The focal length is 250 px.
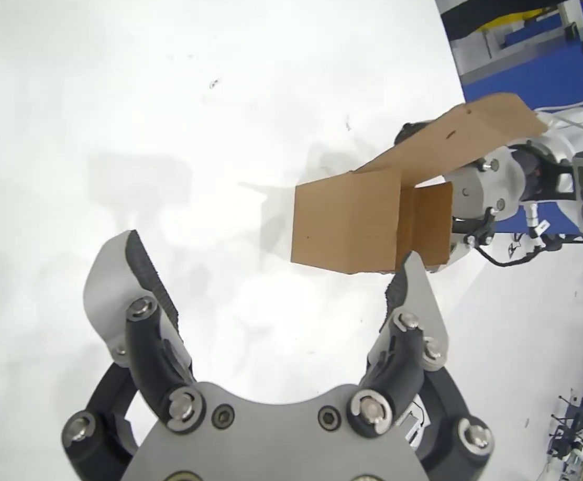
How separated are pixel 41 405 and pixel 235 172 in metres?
0.236

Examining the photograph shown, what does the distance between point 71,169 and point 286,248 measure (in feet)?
0.623

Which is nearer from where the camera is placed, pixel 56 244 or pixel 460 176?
pixel 56 244

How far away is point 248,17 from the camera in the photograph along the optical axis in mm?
228

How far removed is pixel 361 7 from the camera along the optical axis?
1.002 ft

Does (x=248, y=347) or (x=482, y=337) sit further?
(x=482, y=337)

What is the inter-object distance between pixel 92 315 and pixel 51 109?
17.6 cm

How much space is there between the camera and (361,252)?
0.198 m

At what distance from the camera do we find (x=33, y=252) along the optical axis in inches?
5.95

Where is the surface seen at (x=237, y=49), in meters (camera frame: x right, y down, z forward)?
(-0.049, -0.177, 0.224)

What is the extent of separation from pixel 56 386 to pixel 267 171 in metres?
0.244

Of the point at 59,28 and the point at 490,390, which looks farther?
the point at 490,390

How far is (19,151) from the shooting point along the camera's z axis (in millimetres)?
144

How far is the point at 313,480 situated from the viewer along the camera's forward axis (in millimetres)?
47

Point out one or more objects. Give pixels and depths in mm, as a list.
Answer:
- carton (361, 221): 200 mm

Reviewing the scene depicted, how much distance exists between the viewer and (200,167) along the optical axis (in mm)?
211

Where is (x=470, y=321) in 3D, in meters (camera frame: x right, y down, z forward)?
(1.662, 0.754, 2.358)

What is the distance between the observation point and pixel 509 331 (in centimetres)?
286.9
